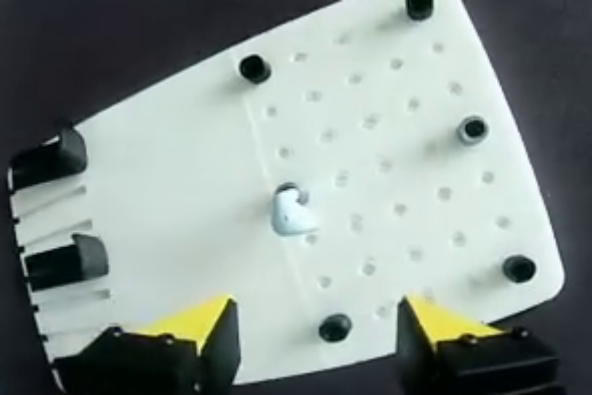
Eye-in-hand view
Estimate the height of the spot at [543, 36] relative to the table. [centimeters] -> Its height is 0.0 centimetres.
